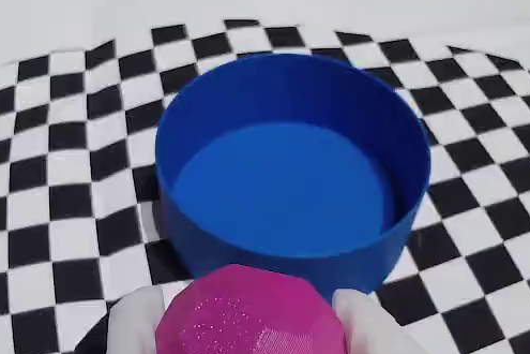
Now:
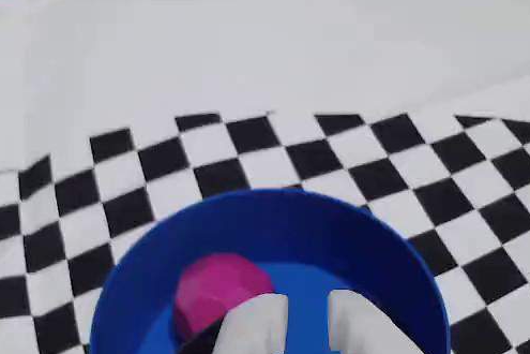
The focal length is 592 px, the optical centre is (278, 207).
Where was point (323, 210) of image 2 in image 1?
[339, 74]
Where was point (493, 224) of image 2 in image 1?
[469, 120]
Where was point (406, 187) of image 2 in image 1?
[402, 87]
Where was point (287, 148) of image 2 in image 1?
[311, 50]
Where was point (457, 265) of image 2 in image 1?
[439, 144]
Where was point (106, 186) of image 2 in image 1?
[163, 61]
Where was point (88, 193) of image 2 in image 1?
[147, 66]
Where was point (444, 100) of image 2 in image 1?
[439, 34]
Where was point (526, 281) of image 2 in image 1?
[493, 162]
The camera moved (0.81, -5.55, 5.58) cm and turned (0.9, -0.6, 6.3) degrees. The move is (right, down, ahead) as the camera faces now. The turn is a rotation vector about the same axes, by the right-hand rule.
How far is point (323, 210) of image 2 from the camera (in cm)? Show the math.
Same point in image 1: (339, 74)
Lens distortion: small
Corrected for the turn = (339, 74) rotated by (-0.9, 0.6, -6.3) degrees = (331, 77)
Shift in y = 77 - 210 = -133 px
Pixels from centre = 77 - 207 = -130 px
Depth = (focal length × move down - pixels from centre × move ahead) / shift = (592 × (-5.55) - (-130) × 5.58) / (-133) = (-3285.6 - (-725.4)) / (-133) = -2560.2 / (-133) = 19.2 cm
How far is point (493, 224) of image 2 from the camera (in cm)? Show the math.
Same point in image 1: (469, 120)
Lens distortion: too large to triangulate
Depth ≈ 21.7 cm
